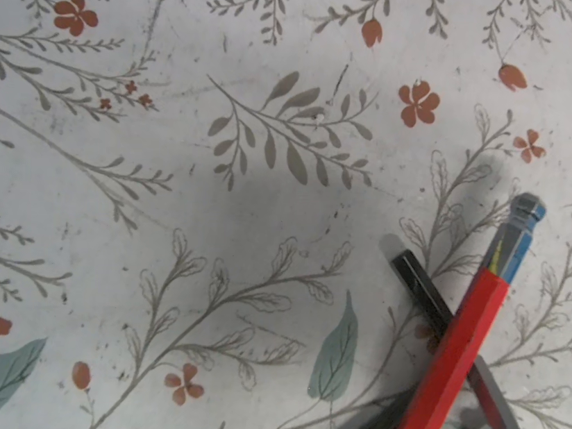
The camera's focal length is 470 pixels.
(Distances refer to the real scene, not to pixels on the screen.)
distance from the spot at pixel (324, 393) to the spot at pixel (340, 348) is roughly 15 mm
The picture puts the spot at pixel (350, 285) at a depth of 165 mm.
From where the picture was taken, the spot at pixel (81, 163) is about 173 mm away.
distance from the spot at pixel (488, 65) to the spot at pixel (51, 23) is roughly 162 mm
